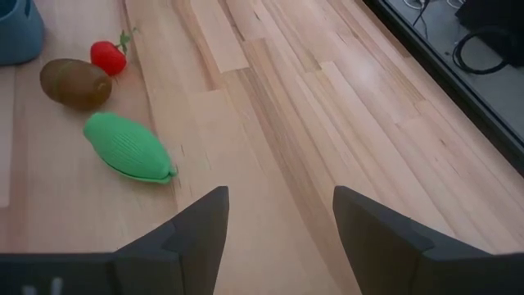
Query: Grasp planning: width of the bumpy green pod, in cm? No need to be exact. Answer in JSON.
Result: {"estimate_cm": 5}
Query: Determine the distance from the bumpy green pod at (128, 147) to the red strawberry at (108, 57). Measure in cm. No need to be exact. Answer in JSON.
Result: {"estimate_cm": 13}
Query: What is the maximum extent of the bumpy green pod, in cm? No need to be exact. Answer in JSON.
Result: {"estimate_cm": 9}
